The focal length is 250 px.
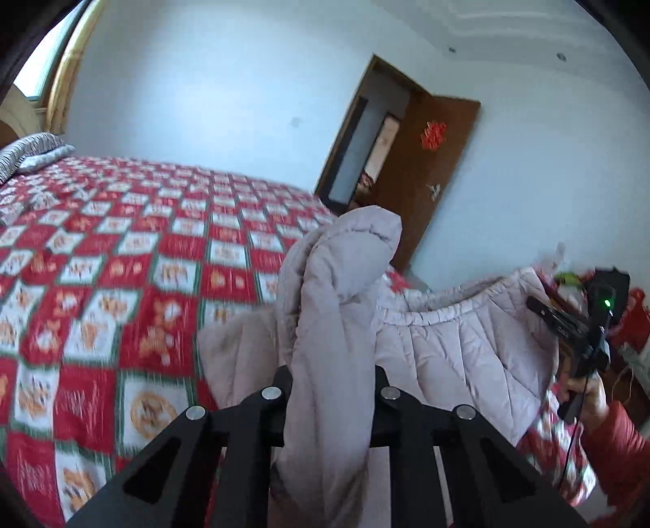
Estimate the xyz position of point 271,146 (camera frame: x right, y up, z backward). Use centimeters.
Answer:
(-49.5, 118.2, -196.1)

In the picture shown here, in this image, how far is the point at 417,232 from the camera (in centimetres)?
226.3

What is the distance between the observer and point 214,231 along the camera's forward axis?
0.536m

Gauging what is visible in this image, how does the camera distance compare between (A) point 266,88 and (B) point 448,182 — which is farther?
(B) point 448,182

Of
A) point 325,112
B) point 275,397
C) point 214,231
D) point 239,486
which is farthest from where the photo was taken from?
point 325,112

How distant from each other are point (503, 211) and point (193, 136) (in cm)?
261.0

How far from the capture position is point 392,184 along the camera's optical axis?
258.1 cm

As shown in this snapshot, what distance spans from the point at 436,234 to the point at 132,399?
2.424 metres

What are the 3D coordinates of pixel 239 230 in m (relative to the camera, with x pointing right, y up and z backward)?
(-0.220, 0.122, -0.593)

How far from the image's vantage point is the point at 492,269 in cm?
169.0

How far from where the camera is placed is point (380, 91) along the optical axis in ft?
8.408

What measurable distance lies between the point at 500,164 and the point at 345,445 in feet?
7.870

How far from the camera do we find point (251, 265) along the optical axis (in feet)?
1.567

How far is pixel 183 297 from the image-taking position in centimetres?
32.9

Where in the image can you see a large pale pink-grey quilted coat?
[455,345]

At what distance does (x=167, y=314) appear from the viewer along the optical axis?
11.29 inches

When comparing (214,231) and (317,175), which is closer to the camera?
(214,231)

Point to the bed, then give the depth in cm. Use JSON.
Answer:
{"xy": [122, 252], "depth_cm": 34.2}

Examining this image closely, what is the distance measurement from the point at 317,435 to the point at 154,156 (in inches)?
89.69
